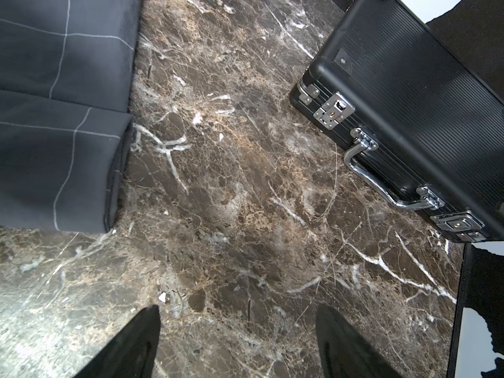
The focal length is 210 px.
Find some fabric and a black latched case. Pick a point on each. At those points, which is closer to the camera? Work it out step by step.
Fabric: at (43, 150), depth ~ 18.0 cm
Black latched case: at (426, 130), depth ~ 24.1 cm
Compare the depths: 18.0 < 24.1
Answer: fabric
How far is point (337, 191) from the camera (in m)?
0.26
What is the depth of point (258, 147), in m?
0.24
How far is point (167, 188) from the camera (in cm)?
20.4
